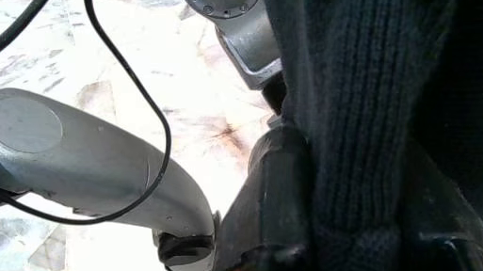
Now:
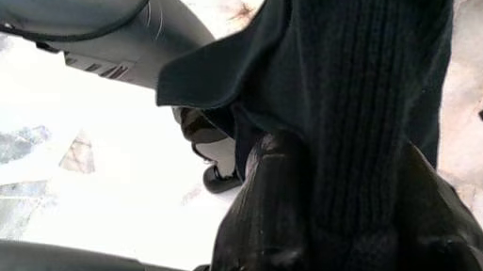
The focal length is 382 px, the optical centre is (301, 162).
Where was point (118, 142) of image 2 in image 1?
[93, 242]
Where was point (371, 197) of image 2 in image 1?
on the gripper
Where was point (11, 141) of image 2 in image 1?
out of view
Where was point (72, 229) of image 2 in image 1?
out of view
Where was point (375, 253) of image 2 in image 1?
on the gripper
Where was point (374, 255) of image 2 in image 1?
on the gripper
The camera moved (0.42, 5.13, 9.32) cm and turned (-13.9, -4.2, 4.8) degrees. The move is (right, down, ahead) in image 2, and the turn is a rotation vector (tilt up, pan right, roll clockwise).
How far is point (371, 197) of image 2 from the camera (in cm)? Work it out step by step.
In image 1: it moves with the camera, so can't triangulate
Depth by eye ≈ 6.0 cm
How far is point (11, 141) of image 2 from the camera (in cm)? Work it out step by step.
In image 1: out of view, so can't triangulate
Depth by eye ≈ 100.3 cm
